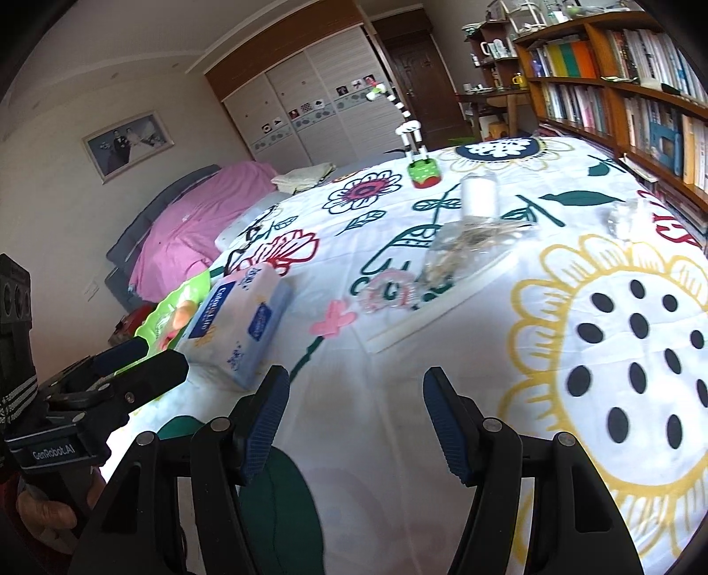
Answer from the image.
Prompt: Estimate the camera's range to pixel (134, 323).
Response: About 1381 millimeters

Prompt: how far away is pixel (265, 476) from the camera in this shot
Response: About 151 millimeters

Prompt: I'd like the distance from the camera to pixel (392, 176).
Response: About 439 millimeters

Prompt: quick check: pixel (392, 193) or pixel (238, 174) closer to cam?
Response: Pixel (392, 193)

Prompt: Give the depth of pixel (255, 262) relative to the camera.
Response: About 406 millimeters

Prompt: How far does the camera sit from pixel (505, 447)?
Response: About 62 millimeters

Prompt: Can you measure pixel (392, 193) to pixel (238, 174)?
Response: About 2310 millimeters

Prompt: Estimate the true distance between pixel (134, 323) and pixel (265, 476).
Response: About 1871 millimeters

